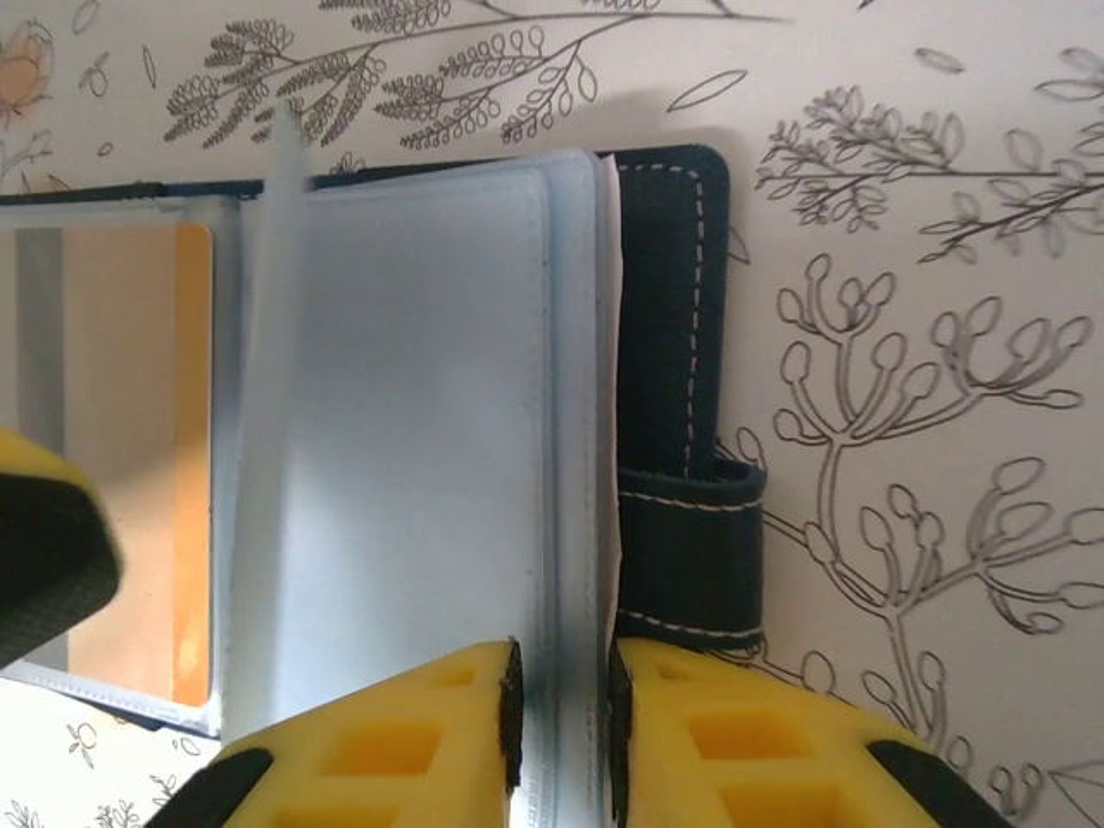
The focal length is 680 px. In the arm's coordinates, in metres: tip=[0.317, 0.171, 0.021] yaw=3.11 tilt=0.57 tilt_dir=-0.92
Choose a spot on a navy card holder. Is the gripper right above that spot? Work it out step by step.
Navy card holder: at (673, 345)
Going straight down, the gripper lands at: (565, 670)
Offset right in the picture: about 0.016 m
Offset up in the picture: about 0.044 m
Picture right, in the arm's axes = (cos(yaw), sin(yaw)) = (cos(3.11), sin(3.11)) = (-1.000, 0.032)
Picture up, in the arm's axes = (-sin(yaw), cos(yaw)) = (-0.032, -1.000)
Move = offset right * picture right + offset up * picture up = 0.016 * (-1.000, 0.032) + 0.044 * (-0.032, -1.000) = (-0.017, -0.043) m
New position = tip + move = (0.317, 0.171) + (-0.017, -0.043) = (0.300, 0.128) m
Length of the move = sqrt((-0.017)^2 + (-0.043)^2) = 0.046 m
Lined up (within 0.02 m)? 0.046 >= 0.02, so no
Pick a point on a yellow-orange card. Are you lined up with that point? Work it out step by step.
Yellow-orange card: at (138, 466)
Going straight down, the gripper lands at: (565, 670)
Offset right in the picture: about -0.080 m
Offset up in the picture: about 0.026 m
Picture right, in the arm's axes = (cos(yaw), sin(yaw)) = (cos(3.11), sin(3.11)) = (-1.000, 0.032)
Picture up, in the arm's axes = (-sin(yaw), cos(yaw)) = (-0.032, -1.000)
Move = offset right * picture right + offset up * picture up = -0.080 * (-1.000, 0.032) + 0.026 * (-0.032, -1.000) = (0.079, -0.029) m
New position = tip + move = (0.317, 0.171) + (0.079, -0.029) = (0.396, 0.142) m
Length of the move = sqrt(0.079^2 + (-0.029)^2) = 0.084 m
Lined up (within 0.02 m)? 0.084 >= 0.02, so no
